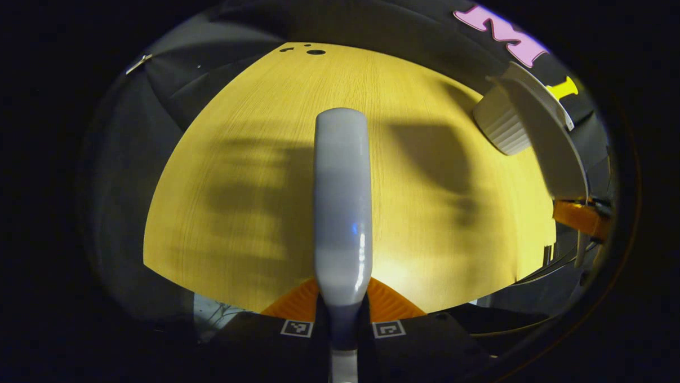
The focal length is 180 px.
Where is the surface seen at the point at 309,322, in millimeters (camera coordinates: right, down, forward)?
(-16, 75, 67)

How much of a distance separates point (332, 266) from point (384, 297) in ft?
0.14

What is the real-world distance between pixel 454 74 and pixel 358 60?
28.0 cm

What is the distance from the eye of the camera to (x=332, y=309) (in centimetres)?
9.0

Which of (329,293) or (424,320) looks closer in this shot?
(424,320)

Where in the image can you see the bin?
(500, 126)

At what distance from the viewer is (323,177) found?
113mm

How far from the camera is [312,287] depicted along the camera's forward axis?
0.11 m

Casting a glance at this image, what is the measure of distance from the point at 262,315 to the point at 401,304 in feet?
0.27

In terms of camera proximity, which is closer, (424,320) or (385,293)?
(424,320)

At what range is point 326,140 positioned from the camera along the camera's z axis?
0.12 m

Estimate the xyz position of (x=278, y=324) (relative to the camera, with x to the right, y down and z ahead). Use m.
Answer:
(-0.031, 0.073, 0.061)

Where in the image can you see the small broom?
(342, 197)

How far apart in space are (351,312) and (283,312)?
4.2cm

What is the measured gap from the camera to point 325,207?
0.11 metres

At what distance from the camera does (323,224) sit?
105mm

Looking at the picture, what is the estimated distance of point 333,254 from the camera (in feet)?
0.32

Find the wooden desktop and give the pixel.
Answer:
(238, 157)

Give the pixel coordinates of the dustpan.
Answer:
[548, 140]

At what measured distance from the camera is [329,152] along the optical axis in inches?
4.60

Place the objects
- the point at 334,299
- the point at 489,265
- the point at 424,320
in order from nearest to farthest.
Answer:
the point at 424,320 < the point at 334,299 < the point at 489,265
